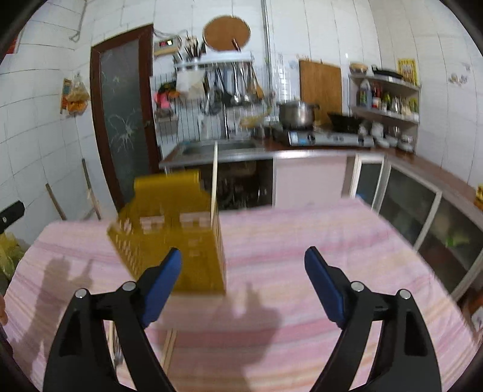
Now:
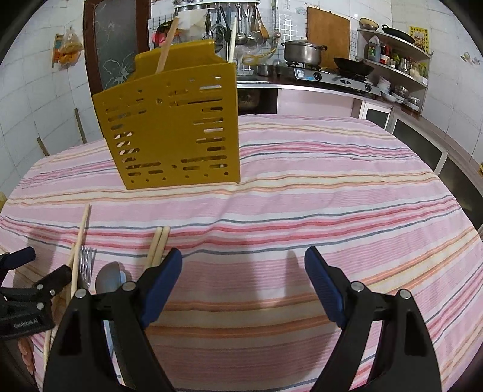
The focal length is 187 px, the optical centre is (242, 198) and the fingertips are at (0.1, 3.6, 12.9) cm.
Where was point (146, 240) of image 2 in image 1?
[160, 338]
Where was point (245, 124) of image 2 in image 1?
[235, 228]
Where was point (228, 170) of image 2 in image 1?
[216, 288]
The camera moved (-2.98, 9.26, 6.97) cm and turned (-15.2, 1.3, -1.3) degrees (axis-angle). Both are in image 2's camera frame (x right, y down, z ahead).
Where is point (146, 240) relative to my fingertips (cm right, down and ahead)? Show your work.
Same point in image 1: (160, 338)
Lens distortion: too large to triangulate
Depth by eye ~ 15.1 cm
Right of the camera ~ -8.7 cm
Down from the camera ~ 3.9 cm
From the fingertips = (right, down, depth) - fingertips = (-8.7, 3.9, 15.1) - (0.1, 3.6, 12.9) = (-8.8, 0.3, 2.2) cm
Between the fingers? no
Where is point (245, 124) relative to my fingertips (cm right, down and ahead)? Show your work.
Same point in image 1: (235, 228)
Lens distortion: too large to triangulate
Depth by eye ~ 31.9 cm
Right of the camera ~ 0.6 cm
Down from the camera ~ -13.4 cm
From the fingertips = (right, down, depth) - fingertips = (0.6, -13.4, 31.9) - (0.1, 3.6, 12.9) = (0.5, -17.0, 19.0) cm
Between the fingers? no
